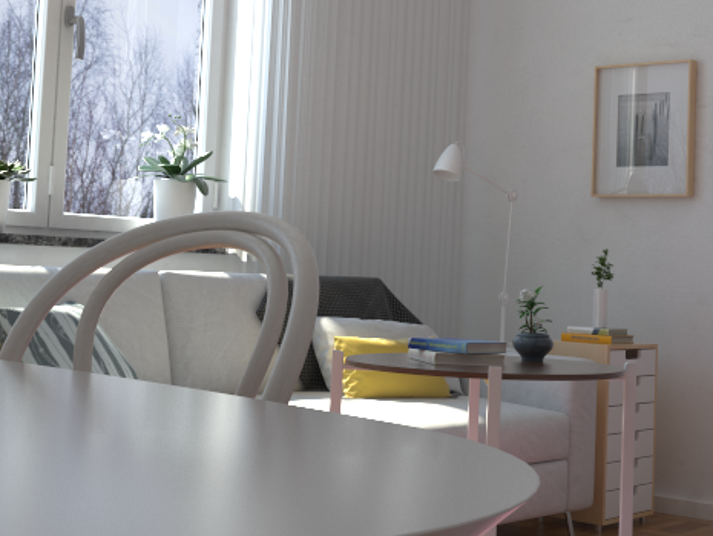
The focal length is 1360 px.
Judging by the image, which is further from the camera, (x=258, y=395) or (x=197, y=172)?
(x=197, y=172)

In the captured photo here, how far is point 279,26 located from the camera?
4.89 m

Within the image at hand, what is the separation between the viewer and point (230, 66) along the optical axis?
5099 millimetres

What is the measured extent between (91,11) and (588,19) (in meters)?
2.02

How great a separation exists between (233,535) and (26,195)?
4190 mm

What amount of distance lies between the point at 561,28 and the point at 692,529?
6.77 feet

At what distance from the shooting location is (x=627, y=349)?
5.01 meters

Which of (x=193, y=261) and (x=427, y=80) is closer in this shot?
(x=193, y=261)

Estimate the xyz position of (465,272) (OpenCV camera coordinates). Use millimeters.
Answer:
(469, 18, 5848)

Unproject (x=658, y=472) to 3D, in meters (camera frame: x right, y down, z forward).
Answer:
(1.15, 0.78, 5.20)

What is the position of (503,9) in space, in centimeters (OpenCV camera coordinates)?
(63, -110, 575)

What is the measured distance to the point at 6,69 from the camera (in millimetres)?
4460

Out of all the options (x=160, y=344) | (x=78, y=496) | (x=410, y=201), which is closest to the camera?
(x=78, y=496)

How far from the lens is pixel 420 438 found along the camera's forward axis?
0.79m

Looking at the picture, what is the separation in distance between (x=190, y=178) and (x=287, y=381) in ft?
11.9

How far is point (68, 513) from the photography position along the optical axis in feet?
1.72

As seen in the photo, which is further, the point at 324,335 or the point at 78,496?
the point at 324,335

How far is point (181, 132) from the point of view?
4.79 m

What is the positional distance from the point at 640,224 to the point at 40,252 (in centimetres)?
232

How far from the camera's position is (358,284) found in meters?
4.88

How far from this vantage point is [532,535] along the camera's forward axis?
4.65m

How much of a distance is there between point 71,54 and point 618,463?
2.35m

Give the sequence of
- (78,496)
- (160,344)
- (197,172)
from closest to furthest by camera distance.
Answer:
(78,496)
(160,344)
(197,172)
